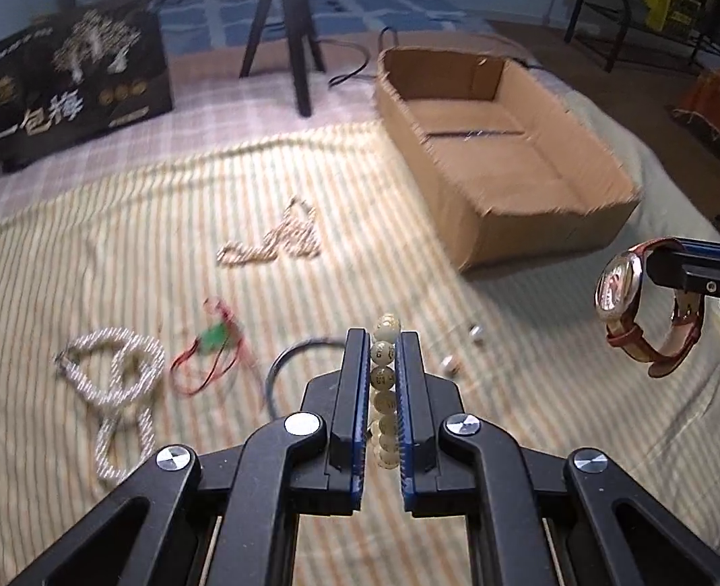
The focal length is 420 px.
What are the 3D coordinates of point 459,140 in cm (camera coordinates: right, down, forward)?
(10.1, -15.2, 39.1)

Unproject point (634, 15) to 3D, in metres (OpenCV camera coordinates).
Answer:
(1.326, -1.284, 1.333)

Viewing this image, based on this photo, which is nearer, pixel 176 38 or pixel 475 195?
pixel 475 195

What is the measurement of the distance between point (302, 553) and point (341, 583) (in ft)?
0.087

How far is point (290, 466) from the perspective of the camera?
0.069 m

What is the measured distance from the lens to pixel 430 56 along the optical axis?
1.315ft

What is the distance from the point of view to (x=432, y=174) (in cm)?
28.8

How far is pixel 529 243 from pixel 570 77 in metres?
1.520

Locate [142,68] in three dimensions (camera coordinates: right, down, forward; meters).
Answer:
(-0.237, -0.228, 0.350)

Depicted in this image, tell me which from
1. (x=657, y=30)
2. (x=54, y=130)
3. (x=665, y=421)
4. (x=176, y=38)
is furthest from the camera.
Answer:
(x=657, y=30)

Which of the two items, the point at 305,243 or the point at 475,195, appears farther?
the point at 475,195

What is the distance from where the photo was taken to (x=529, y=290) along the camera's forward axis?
0.297 metres

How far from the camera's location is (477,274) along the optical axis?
301 mm

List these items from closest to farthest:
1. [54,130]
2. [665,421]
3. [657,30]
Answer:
1. [665,421]
2. [54,130]
3. [657,30]

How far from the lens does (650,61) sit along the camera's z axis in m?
1.633

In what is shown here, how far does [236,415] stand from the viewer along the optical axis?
0.758ft

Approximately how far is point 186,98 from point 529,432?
48.2cm

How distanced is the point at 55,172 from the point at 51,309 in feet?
0.590

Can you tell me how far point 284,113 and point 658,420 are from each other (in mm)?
449

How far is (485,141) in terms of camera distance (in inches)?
15.66

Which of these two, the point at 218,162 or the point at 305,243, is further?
the point at 218,162

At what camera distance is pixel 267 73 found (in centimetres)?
46.5

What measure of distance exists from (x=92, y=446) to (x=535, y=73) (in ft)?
2.290
